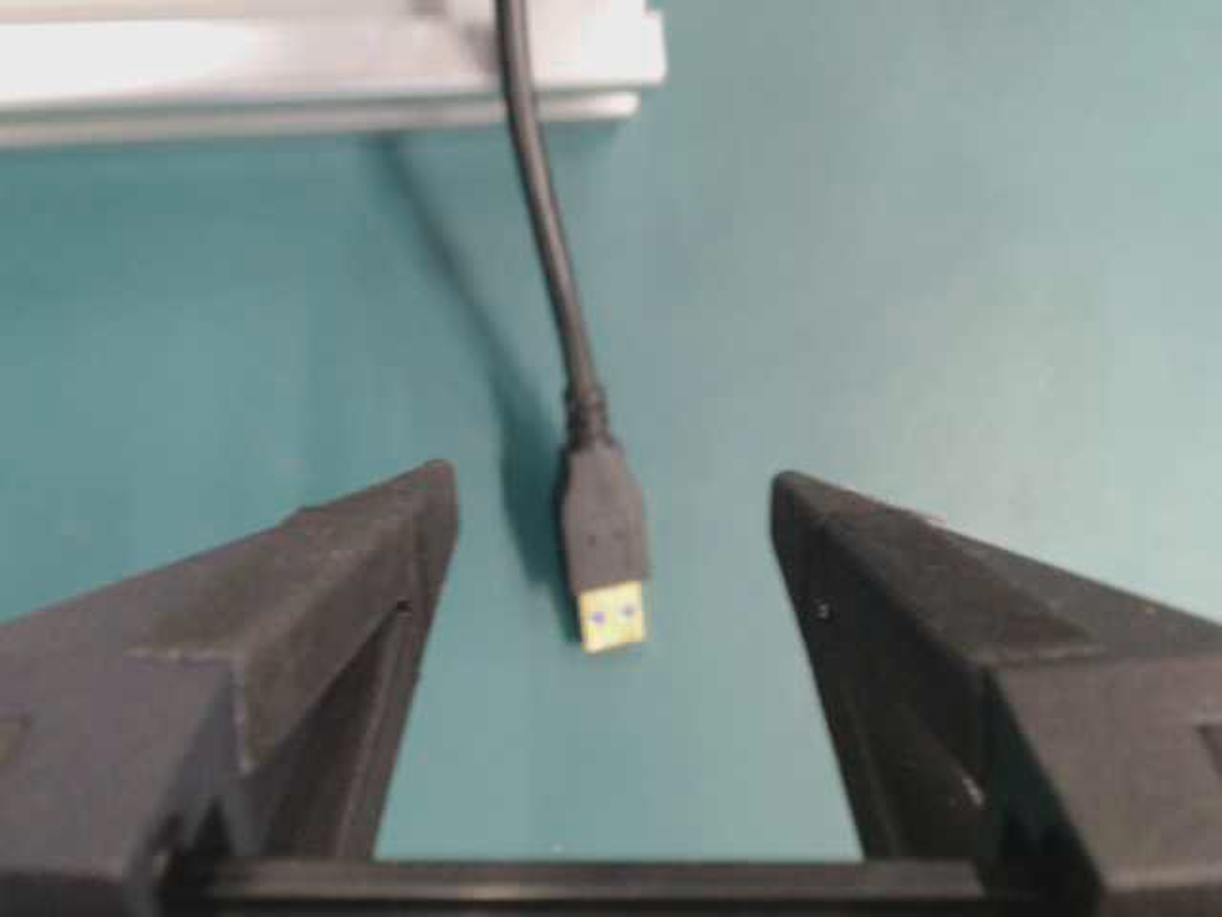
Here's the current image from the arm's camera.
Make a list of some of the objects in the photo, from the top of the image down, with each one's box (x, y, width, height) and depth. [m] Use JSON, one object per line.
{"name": "silver metal bar", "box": [0, 0, 666, 147], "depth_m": 0.192}
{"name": "black USB cable", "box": [496, 0, 151, 651], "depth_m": 0.221}

